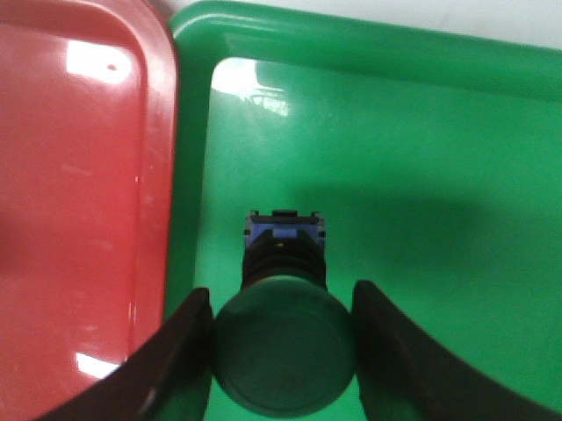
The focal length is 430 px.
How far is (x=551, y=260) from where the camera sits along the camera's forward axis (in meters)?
0.222

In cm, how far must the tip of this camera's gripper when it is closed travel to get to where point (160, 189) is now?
10.0

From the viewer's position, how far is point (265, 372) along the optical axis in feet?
0.367

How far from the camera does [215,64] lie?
0.200 metres

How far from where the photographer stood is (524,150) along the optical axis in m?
0.208

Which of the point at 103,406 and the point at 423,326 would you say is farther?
the point at 423,326

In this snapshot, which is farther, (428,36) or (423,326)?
(423,326)

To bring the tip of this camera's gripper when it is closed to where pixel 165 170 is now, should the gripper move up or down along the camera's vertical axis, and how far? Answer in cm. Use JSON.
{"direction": "up", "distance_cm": 4.5}

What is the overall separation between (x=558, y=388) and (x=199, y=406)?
0.781ft

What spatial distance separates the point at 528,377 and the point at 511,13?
0.191 metres

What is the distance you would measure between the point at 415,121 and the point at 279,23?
0.260 ft

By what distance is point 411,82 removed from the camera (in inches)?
7.89

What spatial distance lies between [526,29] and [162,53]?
0.158 meters

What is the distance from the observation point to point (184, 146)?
199 mm

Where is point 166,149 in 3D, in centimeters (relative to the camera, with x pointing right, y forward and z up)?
(-4.8, 18.6, 2.2)

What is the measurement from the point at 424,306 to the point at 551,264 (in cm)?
6.6

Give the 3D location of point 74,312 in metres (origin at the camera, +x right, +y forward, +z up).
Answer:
(-0.113, 0.242, -0.062)

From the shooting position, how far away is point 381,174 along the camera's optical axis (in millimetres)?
213

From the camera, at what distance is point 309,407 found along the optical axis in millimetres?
114

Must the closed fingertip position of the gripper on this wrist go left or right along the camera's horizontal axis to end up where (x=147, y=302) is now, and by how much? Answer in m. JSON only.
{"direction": "left", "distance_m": 0.066}

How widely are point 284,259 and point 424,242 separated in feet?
0.370

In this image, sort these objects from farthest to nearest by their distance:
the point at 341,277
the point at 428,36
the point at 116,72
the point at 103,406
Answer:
the point at 341,277 > the point at 116,72 > the point at 428,36 > the point at 103,406

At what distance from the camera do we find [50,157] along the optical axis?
21.9 cm

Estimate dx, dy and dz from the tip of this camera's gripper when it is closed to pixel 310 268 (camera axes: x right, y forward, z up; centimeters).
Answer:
(0.7, 1.9, 1.0)

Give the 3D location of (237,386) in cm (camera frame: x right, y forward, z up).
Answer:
(-1.1, 11.3, -4.8)

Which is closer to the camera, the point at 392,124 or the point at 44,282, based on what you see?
the point at 392,124

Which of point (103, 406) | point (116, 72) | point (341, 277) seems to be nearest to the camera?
point (103, 406)
